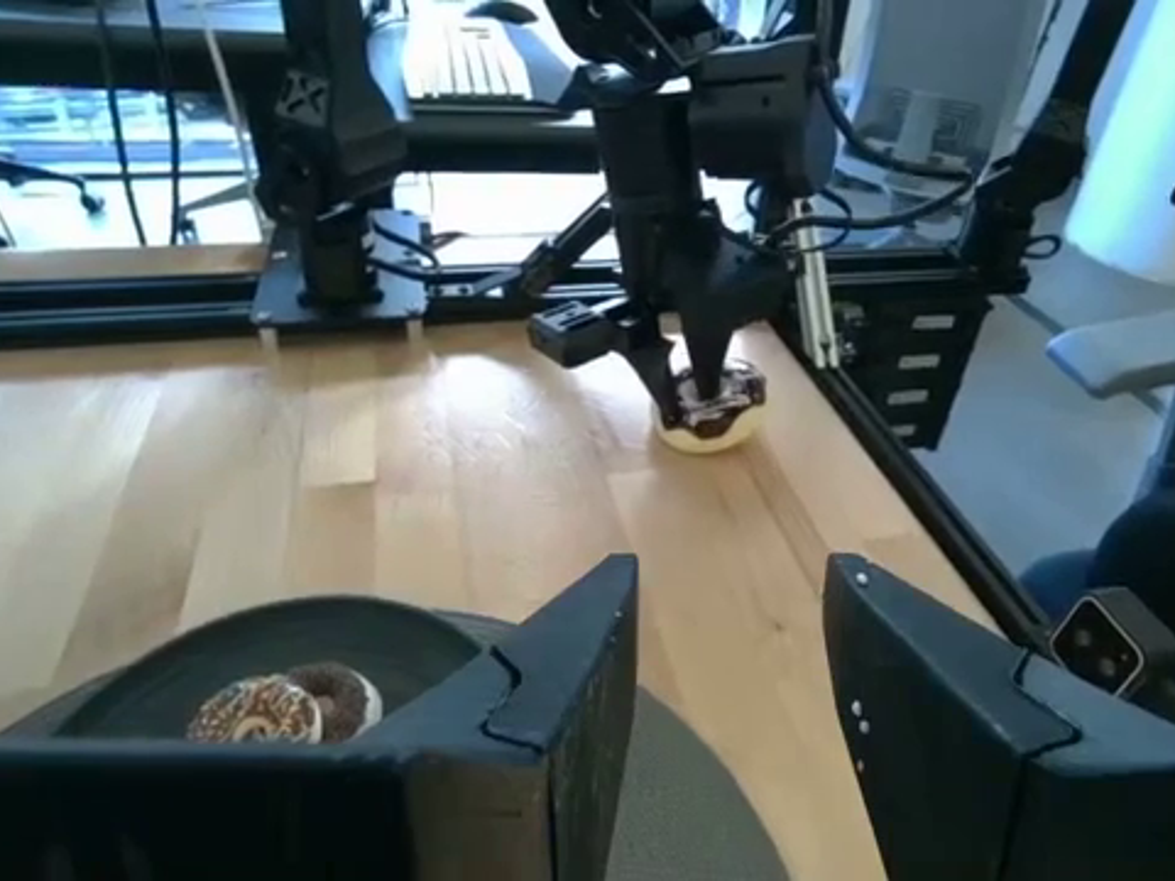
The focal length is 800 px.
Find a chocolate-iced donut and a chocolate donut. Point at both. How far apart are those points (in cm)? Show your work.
Chocolate-iced donut: at (346, 696), depth ≈ 34.0 cm
Chocolate donut: at (263, 708), depth ≈ 30.8 cm
Offset across the image ≈ 2.1 cm
Depth offset = 34.0 - 30.8 = 3.2 cm
Total distance = √(offset across the image² + depth offset²) = √(2.1² + 3.2²) = 3.8 cm
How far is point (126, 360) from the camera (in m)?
0.571
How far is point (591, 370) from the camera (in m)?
0.621
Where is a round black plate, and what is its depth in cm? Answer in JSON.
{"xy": [373, 635], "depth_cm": 37.5}
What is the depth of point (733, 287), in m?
0.457
